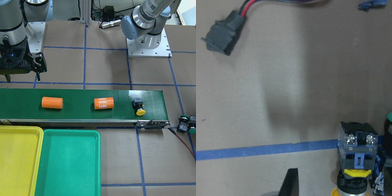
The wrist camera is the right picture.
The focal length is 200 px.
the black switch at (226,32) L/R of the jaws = left
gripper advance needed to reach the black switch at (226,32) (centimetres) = 2
